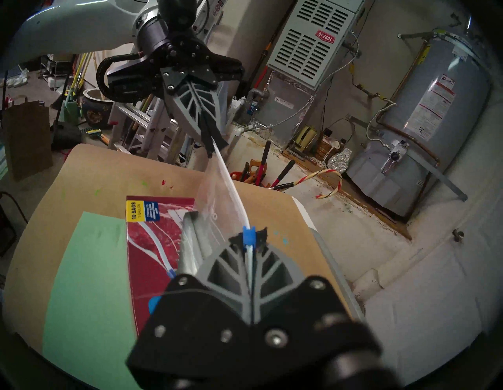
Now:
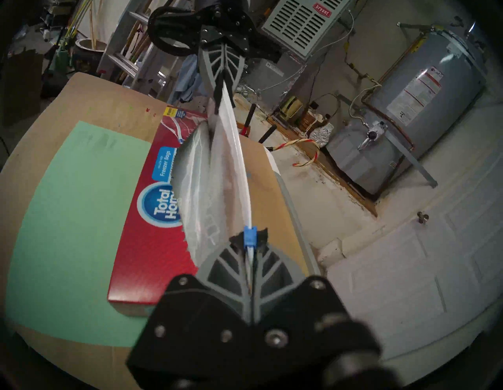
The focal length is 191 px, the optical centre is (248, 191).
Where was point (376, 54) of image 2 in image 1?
[383, 71]
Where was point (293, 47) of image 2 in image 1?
[300, 78]
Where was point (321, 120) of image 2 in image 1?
[337, 147]
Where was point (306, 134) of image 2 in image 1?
[323, 162]
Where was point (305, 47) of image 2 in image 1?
[313, 77]
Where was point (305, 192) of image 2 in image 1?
[331, 223]
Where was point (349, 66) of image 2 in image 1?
[357, 88]
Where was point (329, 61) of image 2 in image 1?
[337, 86]
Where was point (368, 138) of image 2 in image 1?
[390, 159]
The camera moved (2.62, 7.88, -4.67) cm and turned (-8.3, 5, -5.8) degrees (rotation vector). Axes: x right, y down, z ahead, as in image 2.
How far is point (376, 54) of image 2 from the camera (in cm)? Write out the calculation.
Match in image 1: (383, 71)
Lens distortion: too large to triangulate
Depth ≈ 140.1 cm
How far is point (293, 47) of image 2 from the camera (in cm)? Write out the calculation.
Match in image 1: (300, 78)
Lens distortion: too large to triangulate
Depth ≈ 107.1 cm
